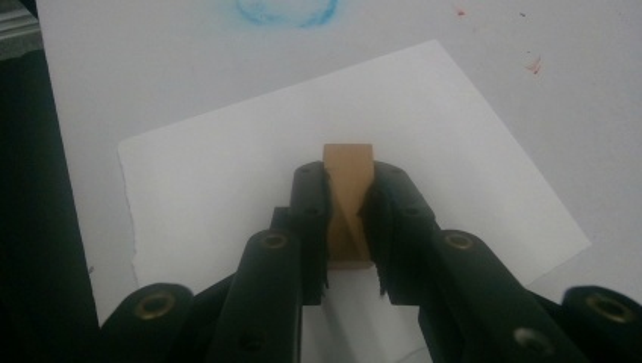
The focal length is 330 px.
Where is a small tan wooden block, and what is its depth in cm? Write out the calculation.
Pixel: (349, 198)
Endpoints: (349, 144), (349, 268)
Apparent span = 268 - 144 = 124 px
Actual span ≈ 3.6 cm
Depth = focal length * actual span / apparent span = 330 * 3.6 / 124 = 9.6 cm
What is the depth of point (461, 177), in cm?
12.5
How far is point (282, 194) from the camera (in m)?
0.118
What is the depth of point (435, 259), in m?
0.069
